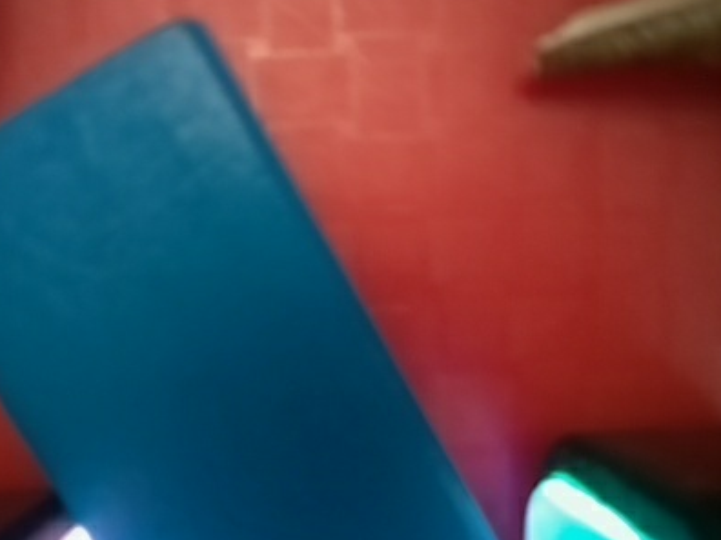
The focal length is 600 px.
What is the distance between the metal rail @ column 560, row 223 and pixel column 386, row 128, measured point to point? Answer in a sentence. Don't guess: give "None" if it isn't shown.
None
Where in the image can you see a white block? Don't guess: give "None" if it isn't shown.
None
Does the photo show a blue block? Return a boolean.
true
